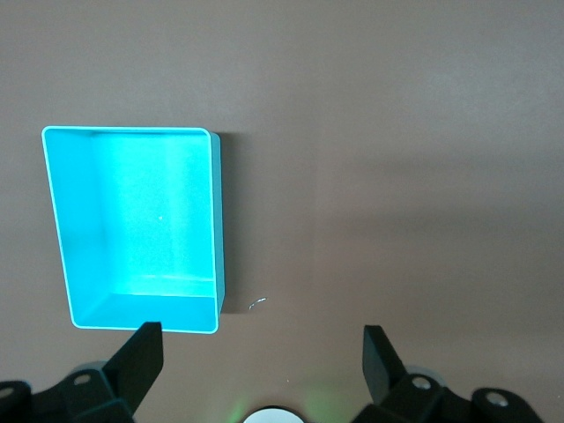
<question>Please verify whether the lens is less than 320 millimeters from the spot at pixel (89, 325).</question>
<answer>No</answer>
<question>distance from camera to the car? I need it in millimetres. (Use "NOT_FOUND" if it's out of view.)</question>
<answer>NOT_FOUND</answer>
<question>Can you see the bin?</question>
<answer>Yes</answer>
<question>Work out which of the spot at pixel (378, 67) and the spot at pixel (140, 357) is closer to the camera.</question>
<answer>The spot at pixel (140, 357)</answer>
